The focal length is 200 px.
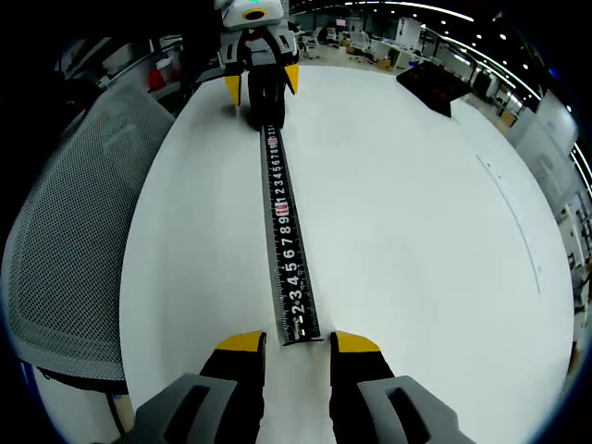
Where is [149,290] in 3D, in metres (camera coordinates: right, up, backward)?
(-0.133, -0.051, -0.134)

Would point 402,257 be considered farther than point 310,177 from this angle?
No

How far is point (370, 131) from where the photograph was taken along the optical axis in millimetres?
232

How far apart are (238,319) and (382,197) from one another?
171mm

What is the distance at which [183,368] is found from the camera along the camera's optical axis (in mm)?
109

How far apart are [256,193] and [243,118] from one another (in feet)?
0.493

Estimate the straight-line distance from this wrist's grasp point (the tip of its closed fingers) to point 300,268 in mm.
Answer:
40

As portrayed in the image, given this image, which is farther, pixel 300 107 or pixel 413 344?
pixel 300 107

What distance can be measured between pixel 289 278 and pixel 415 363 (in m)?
0.129

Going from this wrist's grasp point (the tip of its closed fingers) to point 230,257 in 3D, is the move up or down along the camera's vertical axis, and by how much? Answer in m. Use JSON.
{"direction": "up", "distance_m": 0.043}

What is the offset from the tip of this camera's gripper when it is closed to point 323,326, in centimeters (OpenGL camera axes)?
(1.5, -0.4, -0.4)

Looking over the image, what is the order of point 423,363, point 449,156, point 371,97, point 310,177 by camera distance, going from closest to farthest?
1. point 423,363
2. point 310,177
3. point 449,156
4. point 371,97

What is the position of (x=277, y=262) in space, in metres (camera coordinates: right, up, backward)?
(-0.015, -0.021, -0.146)

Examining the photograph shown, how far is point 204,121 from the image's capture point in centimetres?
24.7

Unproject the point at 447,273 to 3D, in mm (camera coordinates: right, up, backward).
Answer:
(145, -37, -147)

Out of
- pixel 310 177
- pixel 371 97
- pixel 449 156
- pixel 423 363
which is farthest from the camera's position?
pixel 371 97

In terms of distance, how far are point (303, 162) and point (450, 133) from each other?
333mm

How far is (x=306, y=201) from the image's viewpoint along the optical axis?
17.6 centimetres

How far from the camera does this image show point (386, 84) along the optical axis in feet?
1.134

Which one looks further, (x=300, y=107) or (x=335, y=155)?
(x=300, y=107)

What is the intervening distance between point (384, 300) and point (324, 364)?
0.068 m

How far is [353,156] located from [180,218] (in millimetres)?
196

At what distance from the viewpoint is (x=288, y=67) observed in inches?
7.90

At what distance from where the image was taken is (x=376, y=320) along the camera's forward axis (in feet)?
0.431

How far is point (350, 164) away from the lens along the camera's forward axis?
200mm

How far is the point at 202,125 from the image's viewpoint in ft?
0.792

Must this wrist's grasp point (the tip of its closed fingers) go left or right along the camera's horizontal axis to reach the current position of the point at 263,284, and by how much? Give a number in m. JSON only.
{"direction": "left", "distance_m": 0.030}
